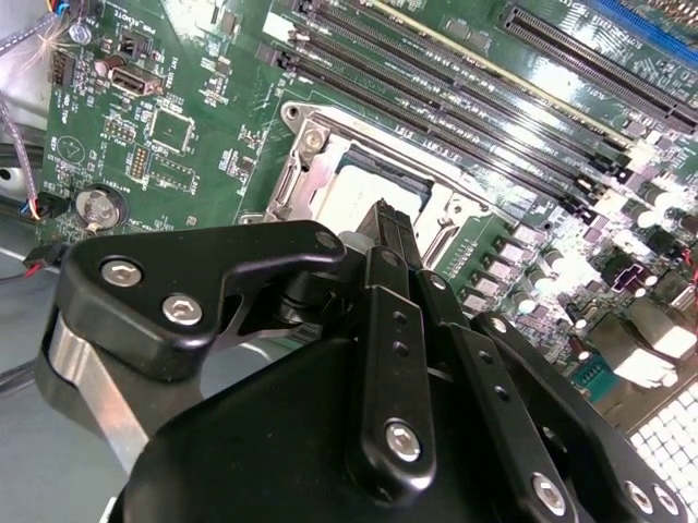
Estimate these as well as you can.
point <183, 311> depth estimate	7.2 centimeters
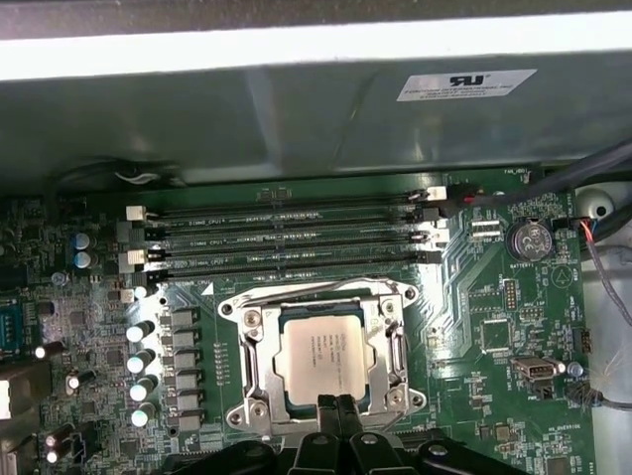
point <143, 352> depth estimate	19.3 centimeters
